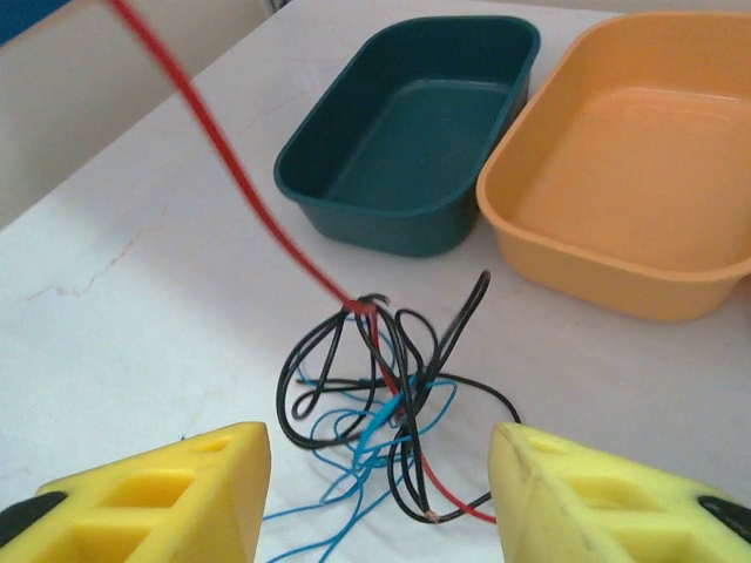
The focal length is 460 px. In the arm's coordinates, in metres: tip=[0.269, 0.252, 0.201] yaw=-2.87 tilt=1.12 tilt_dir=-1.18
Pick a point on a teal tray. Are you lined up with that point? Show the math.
Teal tray: pixel (381, 163)
Spot straight below the gripper: (463, 553)
Error right in the picture ~ -0.041 m
Error up in the picture ~ 0.316 m
Picture right, in the arm's axes = (cos(yaw), sin(yaw)) = (cos(-2.87), sin(-2.87)) = (-0.963, -0.268)
Picture up, in the arm's axes = (-sin(yaw), cos(yaw)) = (0.268, -0.963)
Move = error right * picture right + error up * picture up = -0.041 * (-0.963, -0.268) + 0.316 * (0.268, -0.963) = (0.124, -0.293) m
Target = tip + move = (0.269, 0.252) + (0.124, -0.293) = (0.393, -0.041) m
Length of the move = sqrt(0.124**2 + (-0.293)**2) = 0.318 m
Lined up (within 0.02 m)? 0.318 >= 0.02, so no
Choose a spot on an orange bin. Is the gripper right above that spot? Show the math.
Orange bin: pixel (614, 190)
Spot straight below the gripper: (463, 553)
Error right in the picture ~ 0.137 m
Error up in the picture ~ 0.232 m
Picture right, in the arm's axes = (cos(yaw), sin(yaw)) = (cos(-2.87), sin(-2.87)) = (-0.963, -0.268)
Picture up, in the arm's axes = (-sin(yaw), cos(yaw)) = (0.268, -0.963)
Move = error right * picture right + error up * picture up = 0.137 * (-0.963, -0.268) + 0.232 * (0.268, -0.963) = (-0.070, -0.260) m
Target = tip + move = (0.269, 0.252) + (-0.070, -0.260) = (0.199, -0.008) m
Length of the move = sqrt((-0.070)**2 + (-0.260)**2) = 0.269 m
Lined up (within 0.02 m)? 0.269 >= 0.02, so no
